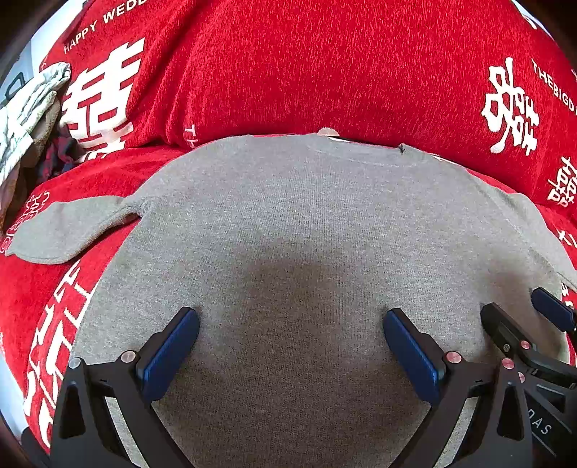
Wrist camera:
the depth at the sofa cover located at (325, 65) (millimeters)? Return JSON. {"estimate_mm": 225}
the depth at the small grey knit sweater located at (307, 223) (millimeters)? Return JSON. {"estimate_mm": 157}
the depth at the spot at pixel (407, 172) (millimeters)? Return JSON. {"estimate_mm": 223}
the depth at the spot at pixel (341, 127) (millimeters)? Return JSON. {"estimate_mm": 298}
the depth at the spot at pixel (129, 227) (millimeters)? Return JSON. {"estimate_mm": 171}
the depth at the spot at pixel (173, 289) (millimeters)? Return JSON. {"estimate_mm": 118}
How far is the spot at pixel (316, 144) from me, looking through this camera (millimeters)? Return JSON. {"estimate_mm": 269}
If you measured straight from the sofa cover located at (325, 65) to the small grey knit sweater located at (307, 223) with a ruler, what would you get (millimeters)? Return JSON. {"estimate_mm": 240}
